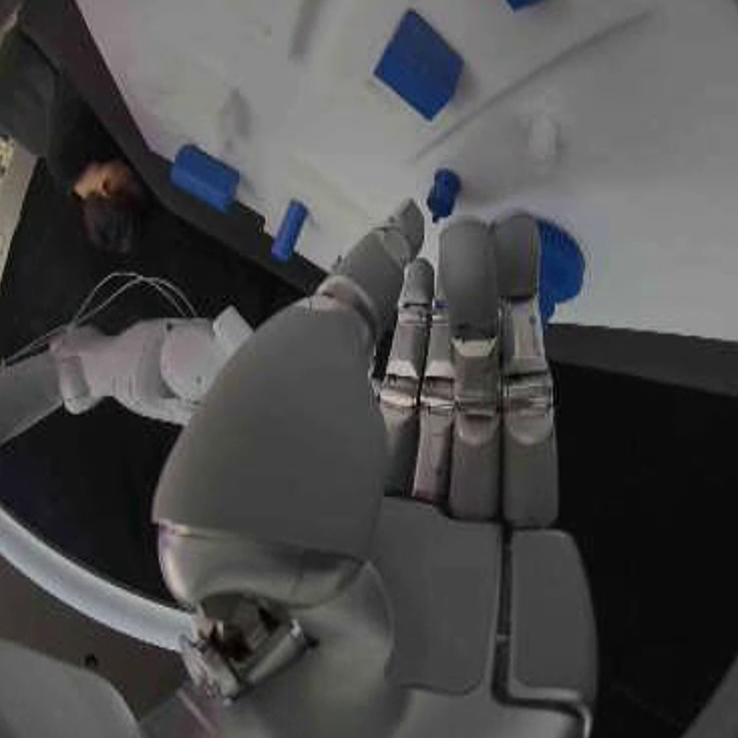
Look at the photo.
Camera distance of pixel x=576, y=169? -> 73 mm.
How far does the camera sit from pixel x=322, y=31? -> 67 mm.
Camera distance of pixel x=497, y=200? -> 111 mm.
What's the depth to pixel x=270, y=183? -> 192 mm.
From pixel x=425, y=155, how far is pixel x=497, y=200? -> 39 mm.
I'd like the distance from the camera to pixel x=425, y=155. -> 107 mm.
